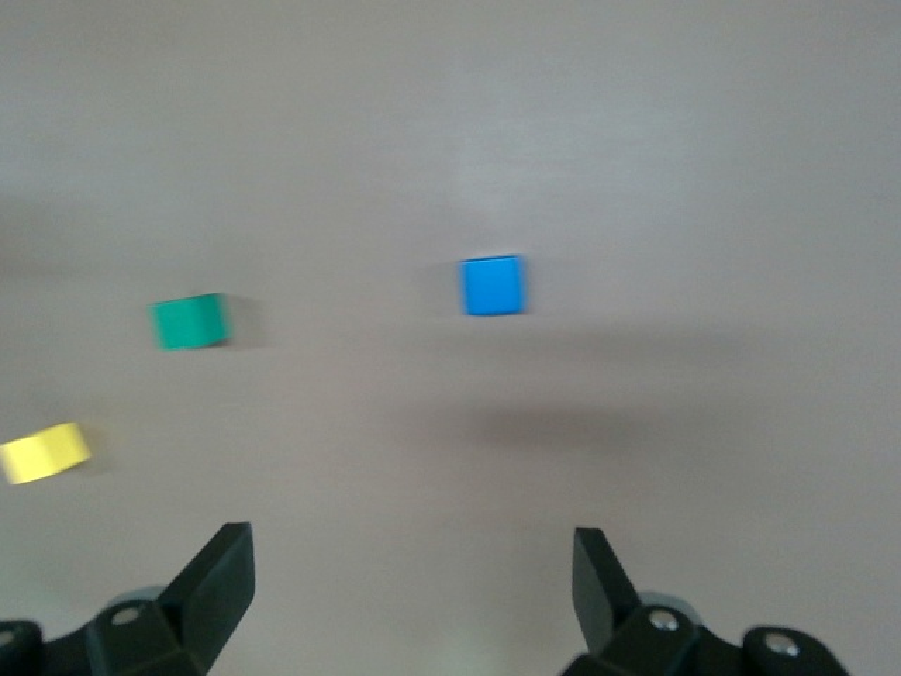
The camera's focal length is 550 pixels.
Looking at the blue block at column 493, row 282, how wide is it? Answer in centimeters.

5.5 cm.

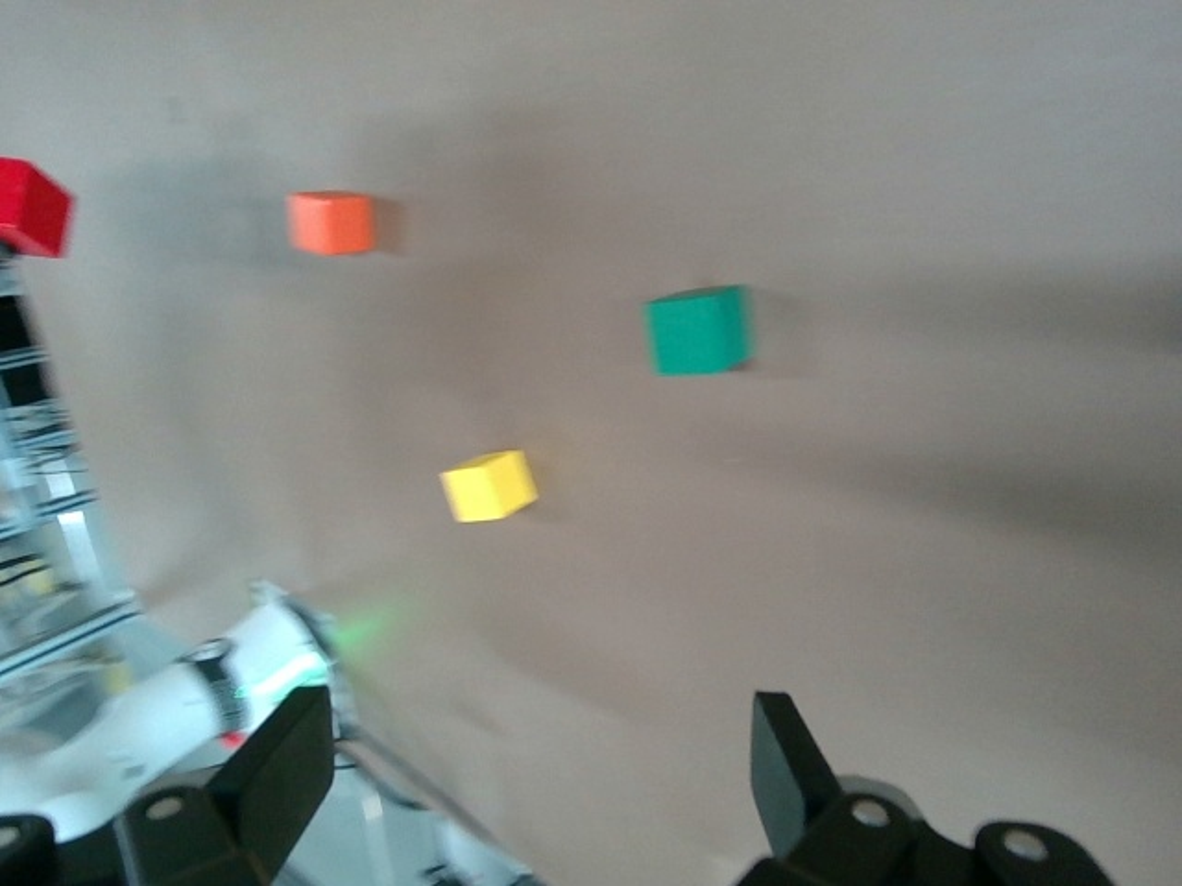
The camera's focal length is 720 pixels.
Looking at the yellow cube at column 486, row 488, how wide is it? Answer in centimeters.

7.5 cm.

